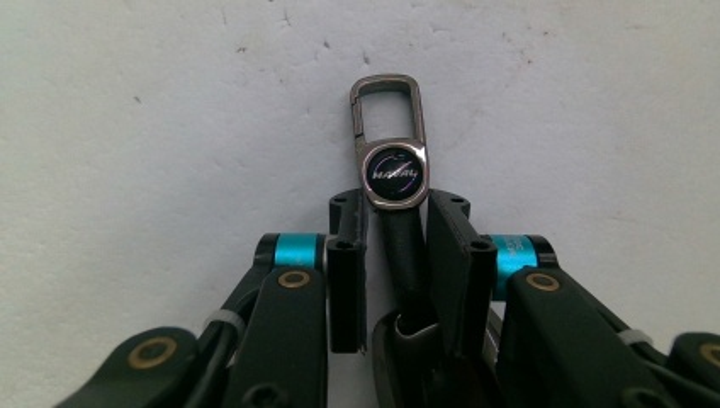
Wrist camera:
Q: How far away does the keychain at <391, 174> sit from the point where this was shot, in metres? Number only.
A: 0.093
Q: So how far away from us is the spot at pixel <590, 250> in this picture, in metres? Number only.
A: 0.111
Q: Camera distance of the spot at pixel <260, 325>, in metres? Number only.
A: 0.057
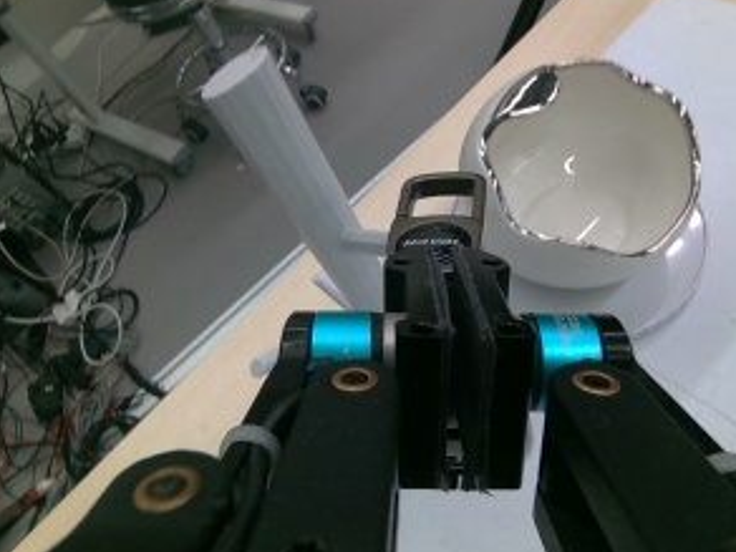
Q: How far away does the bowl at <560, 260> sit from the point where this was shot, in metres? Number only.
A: 0.283
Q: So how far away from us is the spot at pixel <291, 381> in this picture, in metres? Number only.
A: 0.083
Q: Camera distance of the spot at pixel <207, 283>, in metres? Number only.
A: 1.307
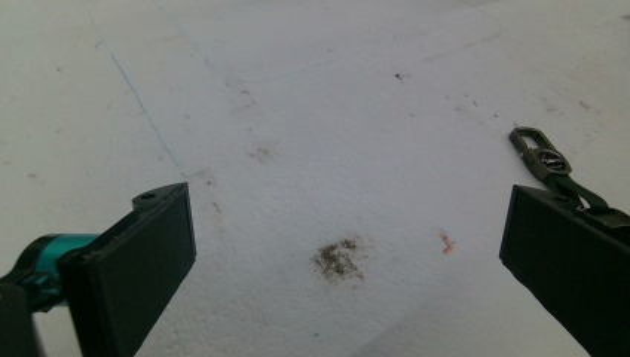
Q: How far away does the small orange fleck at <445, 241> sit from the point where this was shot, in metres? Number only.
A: 0.159
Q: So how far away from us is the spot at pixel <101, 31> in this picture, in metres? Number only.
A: 0.242
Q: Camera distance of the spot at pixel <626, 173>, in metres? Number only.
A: 0.205
